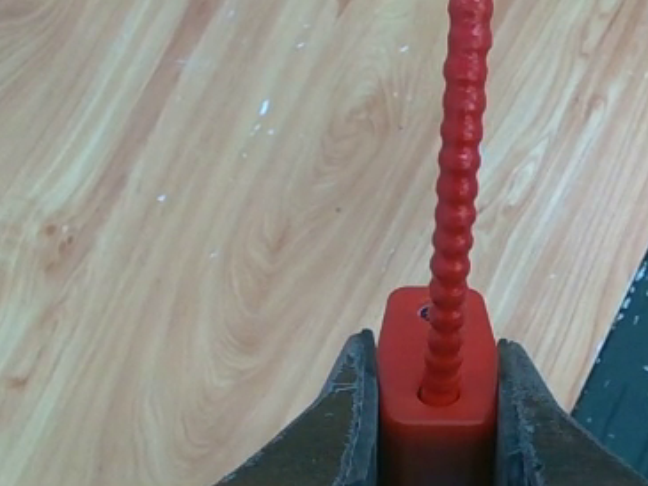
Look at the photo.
[request] Depth check: which is nearer the camera, point column 196, row 220 or point column 476, row 462?
[reply] That would be point column 476, row 462.
[request] Point column 252, row 435 is how far from the camera?
[reply] I'd say 0.394 m.
[request] What's the distance to point column 112, row 146 from the camera position?
[reply] Maybe 0.419 m.
